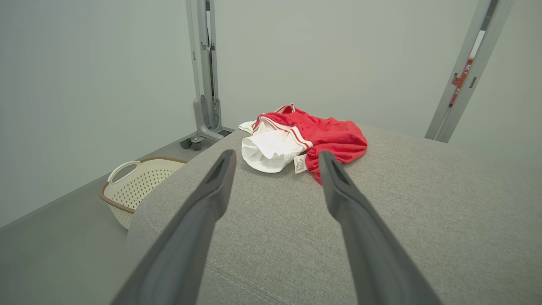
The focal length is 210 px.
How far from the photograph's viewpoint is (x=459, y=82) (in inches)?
26.14

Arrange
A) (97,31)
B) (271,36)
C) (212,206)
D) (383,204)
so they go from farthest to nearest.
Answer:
(271,36)
(97,31)
(383,204)
(212,206)

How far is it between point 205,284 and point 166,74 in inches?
34.18

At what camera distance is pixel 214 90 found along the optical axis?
3.719 feet

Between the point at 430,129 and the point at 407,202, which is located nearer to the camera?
the point at 407,202

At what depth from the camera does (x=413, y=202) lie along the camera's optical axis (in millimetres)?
291

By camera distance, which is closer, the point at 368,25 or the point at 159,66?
the point at 368,25

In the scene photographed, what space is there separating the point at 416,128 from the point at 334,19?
1.668 feet

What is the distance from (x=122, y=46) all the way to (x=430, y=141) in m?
0.960

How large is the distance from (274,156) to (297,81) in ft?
2.153

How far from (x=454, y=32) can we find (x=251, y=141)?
74.5cm

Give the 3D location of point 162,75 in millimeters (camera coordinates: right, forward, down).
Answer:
(-453, 853, -294)

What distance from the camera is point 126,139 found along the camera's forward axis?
0.789 metres

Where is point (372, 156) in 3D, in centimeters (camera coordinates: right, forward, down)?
(19.3, 39.3, 2.0)

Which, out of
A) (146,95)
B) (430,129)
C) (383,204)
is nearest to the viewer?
(383,204)

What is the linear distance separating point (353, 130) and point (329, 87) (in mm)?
515

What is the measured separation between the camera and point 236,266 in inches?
9.12

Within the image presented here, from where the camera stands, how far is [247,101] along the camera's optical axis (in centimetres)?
107.0

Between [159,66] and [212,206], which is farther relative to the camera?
[159,66]

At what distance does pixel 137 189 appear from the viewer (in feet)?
2.390

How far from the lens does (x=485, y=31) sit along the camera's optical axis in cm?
58.5

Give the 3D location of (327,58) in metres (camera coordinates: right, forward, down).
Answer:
(0.223, 0.817, -0.345)

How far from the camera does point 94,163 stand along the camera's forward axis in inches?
27.77
